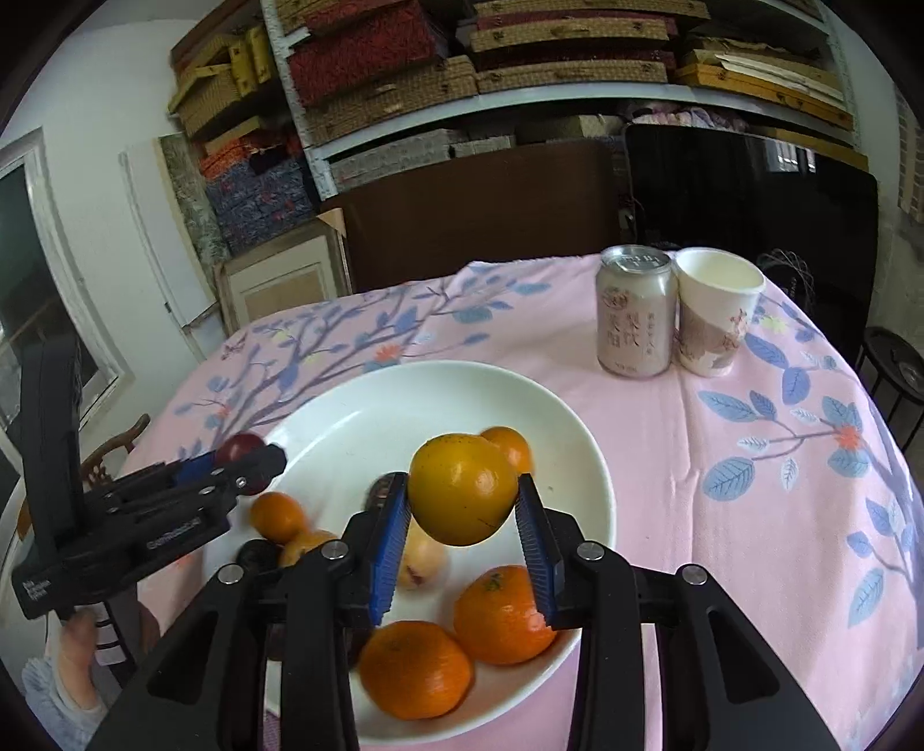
[request] Can you tell me whether the yellow-orange citrus fruit located at column 463, row 497 or the pale yellowish fruit located at column 424, row 560 is closer to the camera?
[reply] Going with the yellow-orange citrus fruit.
[request] teleop here, will the yellow-orange citrus fruit located at column 463, row 497 fit between the pads at 2 in open?
[reply] Yes.
[request] Would you say the pink tablecloth located at column 721, row 462 or the drink can located at column 635, row 312 is farther from the camera?
[reply] The drink can is the farther one.
[request] I'm wondering how far the pale yellowish fruit located at column 424, row 560 is from the drink can located at column 635, row 312. Report lengths in inches. Roughly is fine.
[reply] About 8 in, straight-line.
[request] Estimate the camera's range to the paper cup located at column 716, row 312. Report lengths in inches. Roughly is fine.
[reply] It's 8 in away.
[request] Judging from the image, how far is the paper cup located at column 716, row 312 from the pink tablecloth located at column 721, row 462? Report lengths in inches. Roughly is fine.
[reply] Best guess: 4 in.
